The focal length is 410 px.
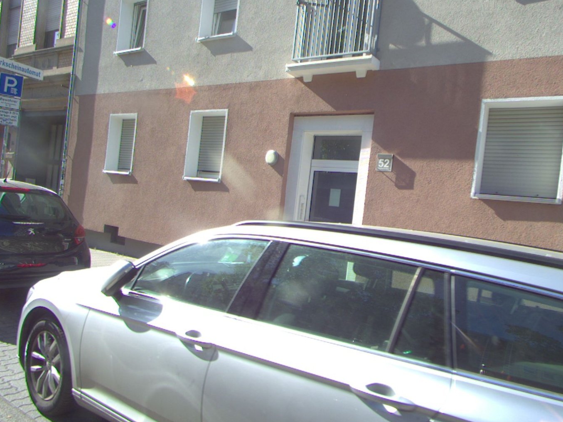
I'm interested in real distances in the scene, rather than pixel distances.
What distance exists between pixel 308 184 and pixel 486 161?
10.2ft

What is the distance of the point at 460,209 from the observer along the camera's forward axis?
5.52 meters

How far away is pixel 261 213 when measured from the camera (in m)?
7.63

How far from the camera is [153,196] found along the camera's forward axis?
9.51 m

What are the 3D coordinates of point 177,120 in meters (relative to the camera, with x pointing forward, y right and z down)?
(9.19, -2.22, -1.87)

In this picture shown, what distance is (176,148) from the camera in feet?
29.9

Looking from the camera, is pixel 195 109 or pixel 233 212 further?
pixel 195 109

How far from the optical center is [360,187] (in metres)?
6.63

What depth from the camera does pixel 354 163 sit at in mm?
7062

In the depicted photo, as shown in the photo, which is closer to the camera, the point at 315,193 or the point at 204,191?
the point at 315,193

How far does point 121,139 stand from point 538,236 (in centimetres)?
961

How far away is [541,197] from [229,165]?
543 cm

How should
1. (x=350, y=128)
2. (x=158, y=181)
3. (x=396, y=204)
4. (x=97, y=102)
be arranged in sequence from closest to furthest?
(x=396, y=204) → (x=350, y=128) → (x=158, y=181) → (x=97, y=102)

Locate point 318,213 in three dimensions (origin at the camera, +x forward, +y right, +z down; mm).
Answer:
(7440, 677, 42)

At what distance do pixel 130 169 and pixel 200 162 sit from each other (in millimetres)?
2101

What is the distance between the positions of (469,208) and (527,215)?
738 mm

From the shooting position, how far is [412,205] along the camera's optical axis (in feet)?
19.5

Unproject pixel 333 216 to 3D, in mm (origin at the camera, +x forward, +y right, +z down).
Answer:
(7318, 932, 96)

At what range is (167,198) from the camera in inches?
362

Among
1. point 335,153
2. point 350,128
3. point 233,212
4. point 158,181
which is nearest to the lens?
point 350,128

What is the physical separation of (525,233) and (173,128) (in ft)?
23.6

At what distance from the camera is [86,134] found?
36.9ft
